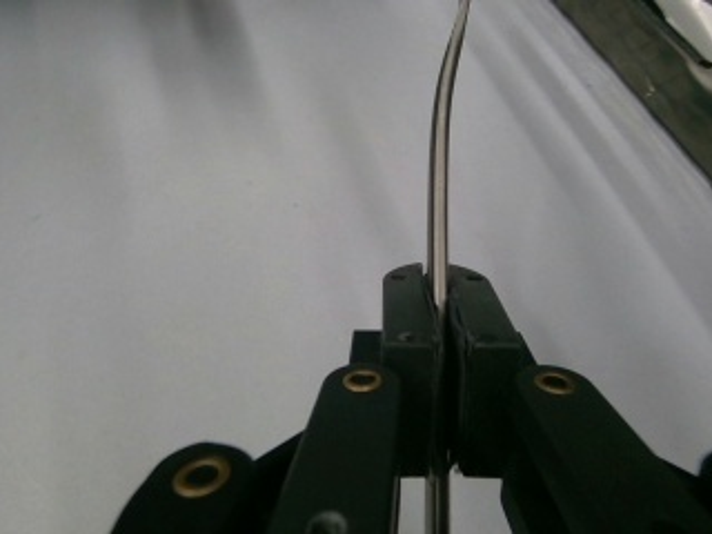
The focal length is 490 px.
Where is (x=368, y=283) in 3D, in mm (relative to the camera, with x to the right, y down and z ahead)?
(4, 6, 166)

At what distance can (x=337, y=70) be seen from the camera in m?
0.211

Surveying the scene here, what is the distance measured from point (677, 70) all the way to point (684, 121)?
0.018 metres

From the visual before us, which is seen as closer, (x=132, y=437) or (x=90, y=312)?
(x=132, y=437)

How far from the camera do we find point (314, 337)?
0.526 ft

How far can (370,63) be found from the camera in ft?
0.687

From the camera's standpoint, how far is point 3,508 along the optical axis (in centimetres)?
15.3

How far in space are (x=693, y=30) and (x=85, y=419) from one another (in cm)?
23.0

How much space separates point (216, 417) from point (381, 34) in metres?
0.173

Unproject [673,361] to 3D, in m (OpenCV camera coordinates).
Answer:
(0.095, 0.028, 0.139)

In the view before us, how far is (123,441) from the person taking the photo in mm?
156

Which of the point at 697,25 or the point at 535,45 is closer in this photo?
the point at 697,25

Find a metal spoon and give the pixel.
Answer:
(441, 156)

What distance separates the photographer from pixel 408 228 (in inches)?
6.78

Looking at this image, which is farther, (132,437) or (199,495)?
(132,437)

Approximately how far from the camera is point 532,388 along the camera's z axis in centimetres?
6.3

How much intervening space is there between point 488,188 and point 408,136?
0.127 ft

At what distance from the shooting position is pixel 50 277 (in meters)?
0.188
